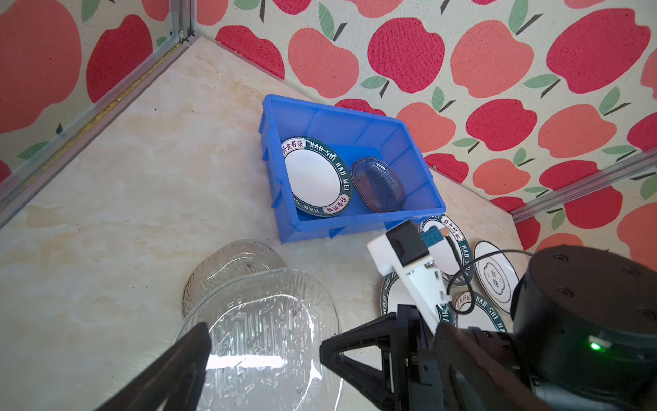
> If I'm looking through this camera, how far away is the point at (279,88)?
About 22.7 inches.
> Report the point-to-point distance between the point at (404,128) and the point at (141,308).
It's about 23.3 inches.
> distance from camera to the point at (503,338)?
Looks like 6.9 inches.
> Of the point at (55,105) and the point at (404,128), is the latter farther from the camera? True or false?
True
